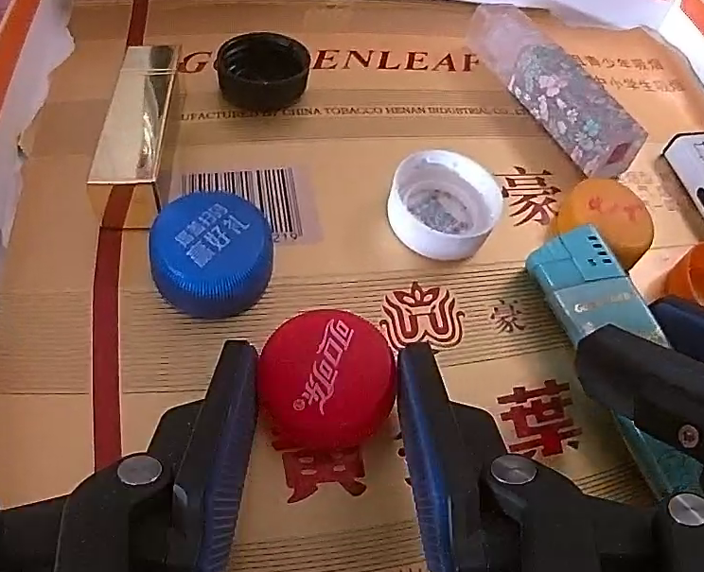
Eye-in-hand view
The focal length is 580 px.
**Order the surface at (410, 32) and the surface at (602, 171) by distance to the camera: which is closest?**
That would be the surface at (602, 171).

**How far does the surface at (131, 510) sit from the surface at (415, 112)? (Unit: cm) A rough figure will do.**
15 cm

**Am I right that the surface at (131, 510) is closer to the camera than the surface at (527, 186), or not? Write 1 for yes and 0 for no.**
1

